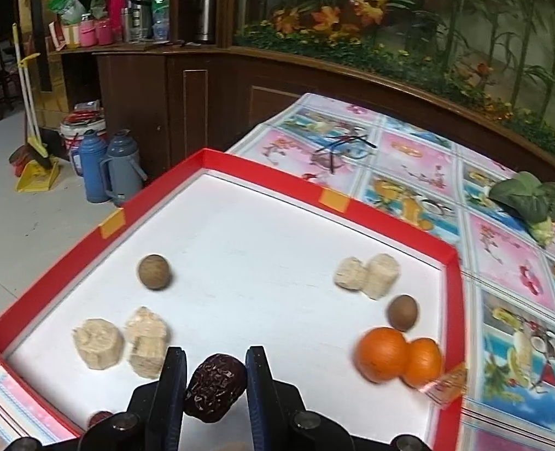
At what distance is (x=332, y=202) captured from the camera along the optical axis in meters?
0.30

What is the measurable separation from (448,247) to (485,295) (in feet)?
0.22

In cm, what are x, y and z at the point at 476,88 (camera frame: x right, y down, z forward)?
(78.4, -54.0, 106.2)

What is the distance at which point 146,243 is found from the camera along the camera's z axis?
23.9 cm

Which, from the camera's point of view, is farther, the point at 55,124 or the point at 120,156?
the point at 55,124

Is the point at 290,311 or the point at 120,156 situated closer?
the point at 290,311

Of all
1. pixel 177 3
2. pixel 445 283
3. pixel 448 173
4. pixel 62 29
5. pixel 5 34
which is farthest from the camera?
pixel 5 34

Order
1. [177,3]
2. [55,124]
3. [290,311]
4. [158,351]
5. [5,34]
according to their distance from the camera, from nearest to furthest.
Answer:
[158,351] → [290,311] → [177,3] → [55,124] → [5,34]

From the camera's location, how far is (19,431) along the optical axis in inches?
4.53

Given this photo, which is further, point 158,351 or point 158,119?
point 158,119

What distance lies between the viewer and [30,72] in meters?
1.46

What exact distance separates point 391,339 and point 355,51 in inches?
49.44

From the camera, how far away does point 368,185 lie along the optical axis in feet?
1.29

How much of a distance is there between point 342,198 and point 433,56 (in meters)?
1.16

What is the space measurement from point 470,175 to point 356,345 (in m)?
0.41

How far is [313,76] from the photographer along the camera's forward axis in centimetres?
121.7

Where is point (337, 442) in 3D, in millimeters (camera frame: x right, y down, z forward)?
(16, 50, 67)

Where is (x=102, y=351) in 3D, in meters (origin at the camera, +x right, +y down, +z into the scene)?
(-0.090, 0.065, 0.150)

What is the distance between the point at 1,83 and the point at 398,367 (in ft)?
13.20

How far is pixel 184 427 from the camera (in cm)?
14.3

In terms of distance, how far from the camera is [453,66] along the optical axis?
1.07 metres

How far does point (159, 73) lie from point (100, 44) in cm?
44.4

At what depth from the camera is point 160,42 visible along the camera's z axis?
1.29 metres
